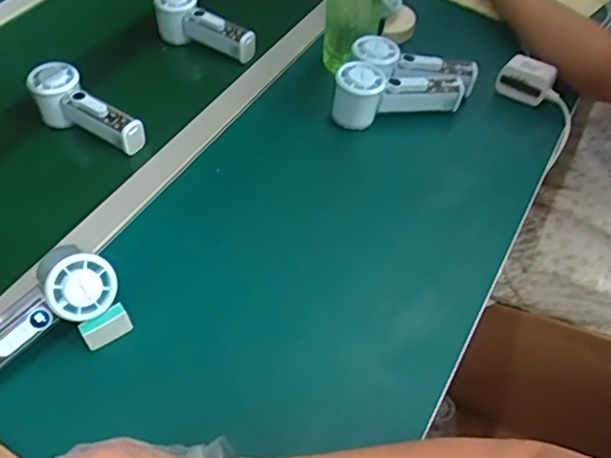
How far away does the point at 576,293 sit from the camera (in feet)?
2.702

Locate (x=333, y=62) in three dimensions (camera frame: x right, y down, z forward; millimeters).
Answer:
(36, -214, 745)

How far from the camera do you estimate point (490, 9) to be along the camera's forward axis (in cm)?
82.0

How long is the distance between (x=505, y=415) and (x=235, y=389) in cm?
52.8

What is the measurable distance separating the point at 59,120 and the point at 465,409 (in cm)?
89.3

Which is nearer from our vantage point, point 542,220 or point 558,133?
point 558,133

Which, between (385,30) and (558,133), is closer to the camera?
(558,133)

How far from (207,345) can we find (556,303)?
1.732 feet

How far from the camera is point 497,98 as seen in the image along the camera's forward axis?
739 mm

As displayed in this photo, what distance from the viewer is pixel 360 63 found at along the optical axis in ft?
2.174

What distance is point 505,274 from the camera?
85.1cm

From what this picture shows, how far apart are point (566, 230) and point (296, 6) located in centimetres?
62.3

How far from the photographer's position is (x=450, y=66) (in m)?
0.694

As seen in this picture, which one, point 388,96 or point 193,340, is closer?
point 388,96

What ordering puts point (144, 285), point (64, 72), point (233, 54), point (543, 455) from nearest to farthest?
point (543, 455) → point (64, 72) → point (233, 54) → point (144, 285)

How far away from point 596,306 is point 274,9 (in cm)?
77.7

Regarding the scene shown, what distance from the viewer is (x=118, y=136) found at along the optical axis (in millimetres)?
634

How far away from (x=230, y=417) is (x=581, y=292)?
0.564 meters

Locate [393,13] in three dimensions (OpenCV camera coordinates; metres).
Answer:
(0.116, -0.289, 0.777)

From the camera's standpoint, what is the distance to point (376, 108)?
0.670 meters

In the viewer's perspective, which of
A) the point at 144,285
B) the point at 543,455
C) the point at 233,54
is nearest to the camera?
the point at 543,455

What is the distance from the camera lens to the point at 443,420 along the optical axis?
1.125 meters

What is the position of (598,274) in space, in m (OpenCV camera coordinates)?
(0.408, 0.064, 0.810)
